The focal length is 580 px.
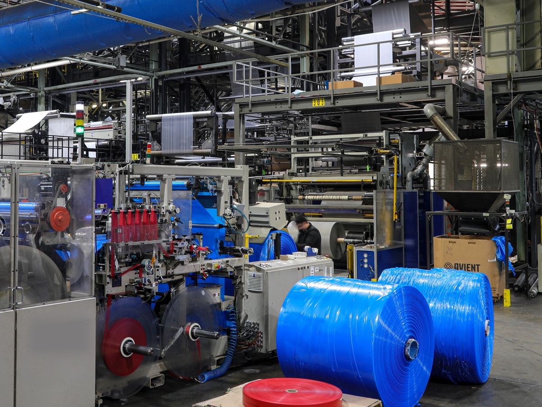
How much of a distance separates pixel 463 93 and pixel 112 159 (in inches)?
319

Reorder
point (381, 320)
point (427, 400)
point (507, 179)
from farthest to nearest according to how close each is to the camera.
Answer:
point (507, 179), point (427, 400), point (381, 320)

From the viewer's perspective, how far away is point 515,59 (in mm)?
9975

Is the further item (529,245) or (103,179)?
(529,245)

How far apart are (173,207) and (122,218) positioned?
61 centimetres

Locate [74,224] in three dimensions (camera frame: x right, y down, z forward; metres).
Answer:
(-1.65, 0.18, 5.00)

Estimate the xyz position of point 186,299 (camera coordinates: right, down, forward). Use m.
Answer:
(-0.82, 0.94, 5.74)

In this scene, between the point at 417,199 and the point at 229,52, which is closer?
the point at 417,199

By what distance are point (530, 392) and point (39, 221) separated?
466cm

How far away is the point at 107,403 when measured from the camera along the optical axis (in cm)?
535

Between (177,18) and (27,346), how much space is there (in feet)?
15.2

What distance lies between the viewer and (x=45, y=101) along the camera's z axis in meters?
19.5

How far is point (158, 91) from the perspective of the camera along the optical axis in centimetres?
1704

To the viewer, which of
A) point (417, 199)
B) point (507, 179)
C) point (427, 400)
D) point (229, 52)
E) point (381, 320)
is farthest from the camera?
point (229, 52)

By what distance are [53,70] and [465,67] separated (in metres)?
13.3

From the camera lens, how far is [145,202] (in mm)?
5896

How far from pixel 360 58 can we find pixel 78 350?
9002mm

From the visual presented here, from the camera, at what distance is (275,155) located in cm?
1295

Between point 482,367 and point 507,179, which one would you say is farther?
point 507,179

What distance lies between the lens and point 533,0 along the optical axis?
34.2 feet

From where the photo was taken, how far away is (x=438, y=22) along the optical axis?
16919 millimetres

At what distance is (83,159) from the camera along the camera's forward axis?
553 centimetres

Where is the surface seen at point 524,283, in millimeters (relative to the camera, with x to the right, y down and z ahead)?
(4777, 1496, 10779)
